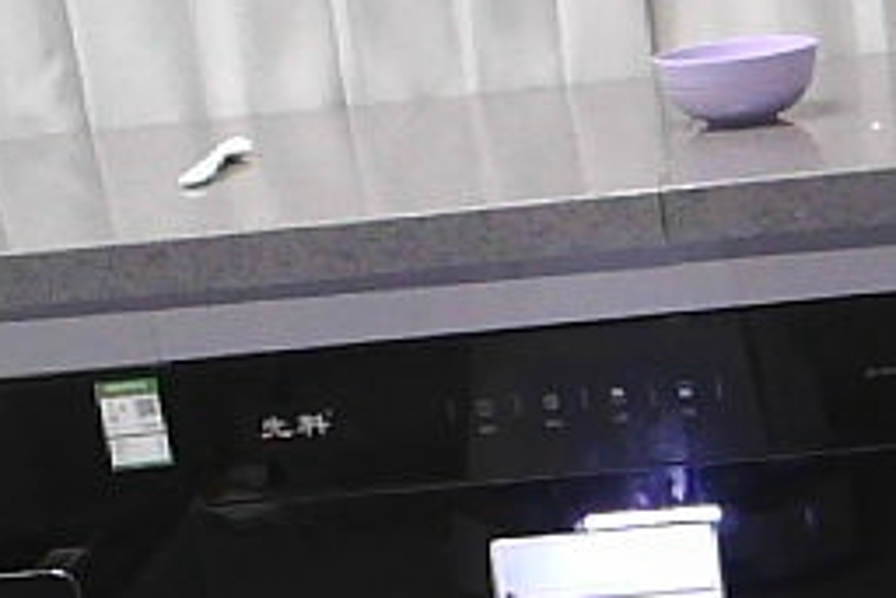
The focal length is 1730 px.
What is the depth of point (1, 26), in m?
1.799
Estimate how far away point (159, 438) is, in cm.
123.0
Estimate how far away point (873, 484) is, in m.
1.210
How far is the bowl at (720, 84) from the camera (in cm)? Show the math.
Physical size: about 11.4 cm
Opposite edges: (663, 92), (809, 72)
Size in pixels = sqrt((809 - 663)^2 + (92 - 72)^2) = 147 px
Depth = focal length * physical size / size in pixels = 1730 * 11.4 / 147 = 134.2 cm
